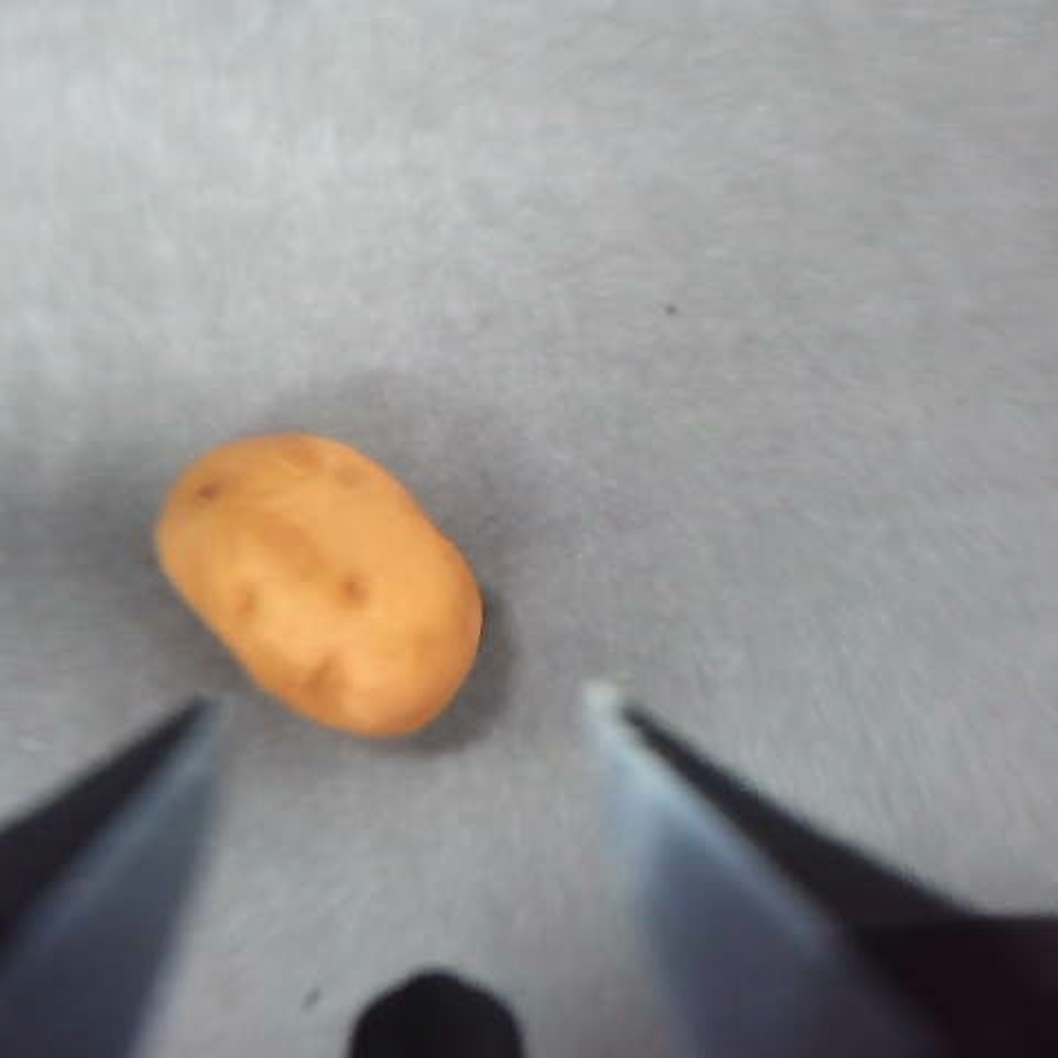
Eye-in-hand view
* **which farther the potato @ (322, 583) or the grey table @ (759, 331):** grey table
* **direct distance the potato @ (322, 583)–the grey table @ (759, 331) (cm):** 17.6
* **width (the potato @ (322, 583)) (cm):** 5.8
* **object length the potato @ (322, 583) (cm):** 8.7
